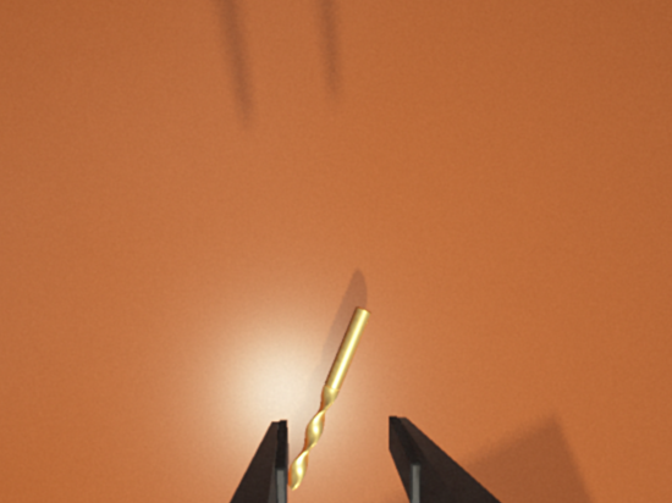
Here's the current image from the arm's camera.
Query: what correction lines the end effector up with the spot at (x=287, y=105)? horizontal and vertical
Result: I'd say 1.5 centimeters left and 10.3 centimeters up.
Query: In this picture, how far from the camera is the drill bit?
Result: Close to 16.7 centimeters.
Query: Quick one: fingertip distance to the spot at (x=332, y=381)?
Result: That's about 4.0 centimeters.
